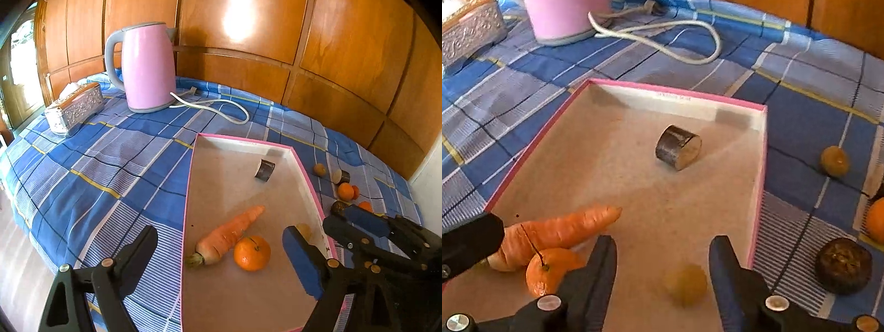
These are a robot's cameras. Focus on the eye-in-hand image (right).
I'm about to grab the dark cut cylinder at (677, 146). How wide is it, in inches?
about 1.4 inches

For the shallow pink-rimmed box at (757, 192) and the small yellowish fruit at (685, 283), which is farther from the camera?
the shallow pink-rimmed box

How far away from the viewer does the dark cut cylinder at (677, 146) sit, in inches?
about 9.6 inches

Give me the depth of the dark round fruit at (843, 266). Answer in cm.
about 17.5 centimeters

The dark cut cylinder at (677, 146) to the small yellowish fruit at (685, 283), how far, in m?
about 0.109 meters

